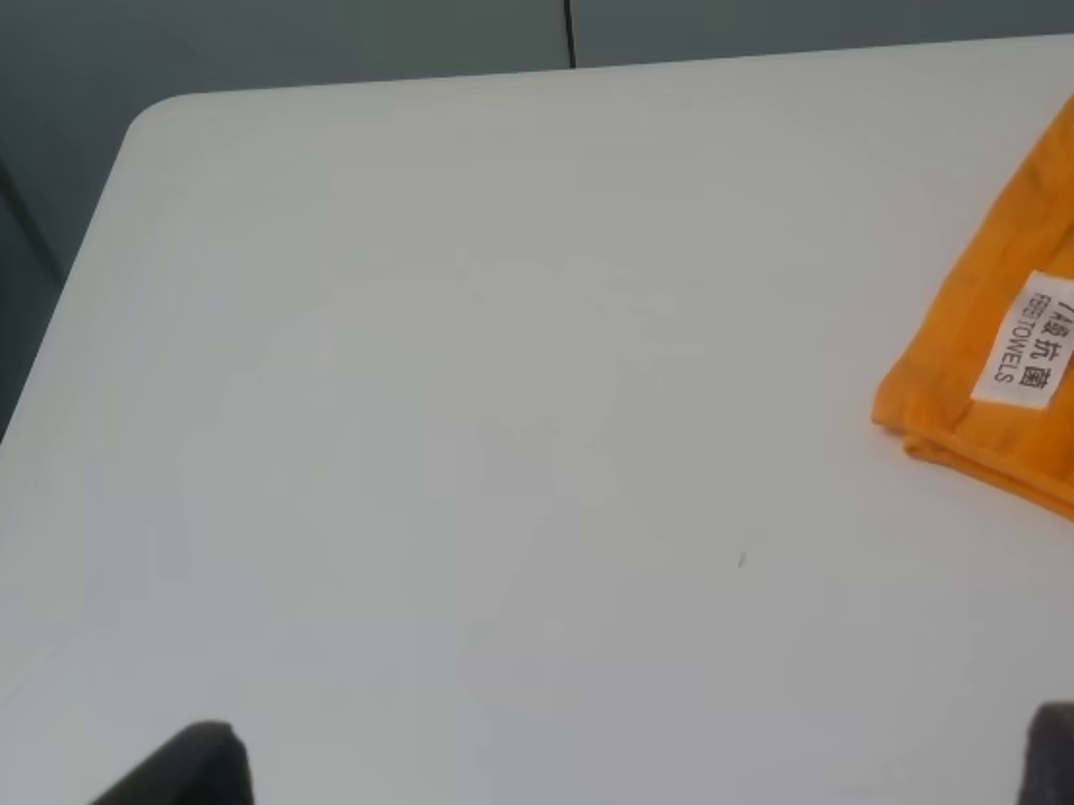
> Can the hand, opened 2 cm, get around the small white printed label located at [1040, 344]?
no
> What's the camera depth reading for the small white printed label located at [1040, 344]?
roughly 50.7 cm
